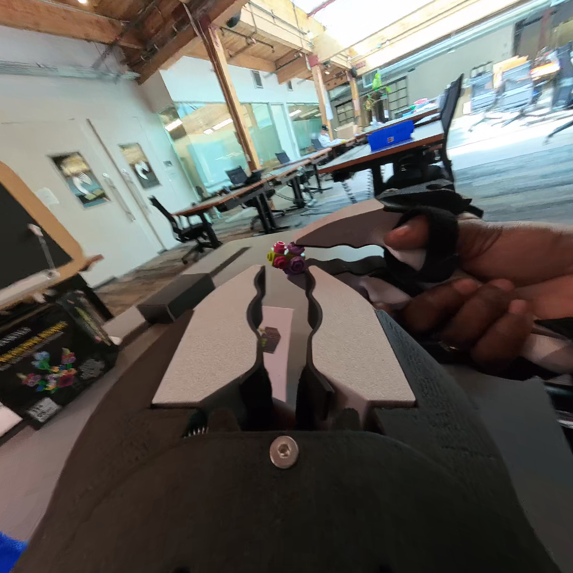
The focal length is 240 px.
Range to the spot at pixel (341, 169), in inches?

Somewhere near 69.4 in.

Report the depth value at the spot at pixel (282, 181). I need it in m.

It's about 3.438 m away.

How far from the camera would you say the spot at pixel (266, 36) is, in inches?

182.0 in.

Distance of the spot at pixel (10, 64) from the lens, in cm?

Estimated at 295.2 cm.

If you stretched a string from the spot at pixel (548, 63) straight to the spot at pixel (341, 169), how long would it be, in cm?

The distance is about 475.9 cm.

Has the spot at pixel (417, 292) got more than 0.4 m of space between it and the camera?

No

